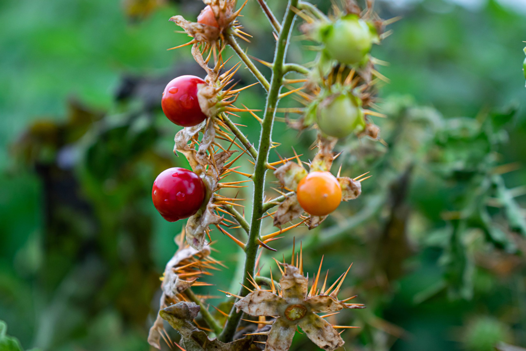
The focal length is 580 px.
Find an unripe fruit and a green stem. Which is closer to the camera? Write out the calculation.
Unripe fruit: at (347, 39), depth ~ 14.5 cm
Green stem: at (248, 61), depth ~ 16.6 cm
Comparison: 14.5 < 16.6
Closer to the camera: unripe fruit
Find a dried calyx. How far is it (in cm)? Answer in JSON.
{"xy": [315, 188], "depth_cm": 15.5}
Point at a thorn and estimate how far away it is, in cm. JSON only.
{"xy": [280, 231], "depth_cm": 17.4}
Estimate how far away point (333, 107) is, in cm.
14.9
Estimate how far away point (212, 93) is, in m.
0.17
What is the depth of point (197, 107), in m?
0.17
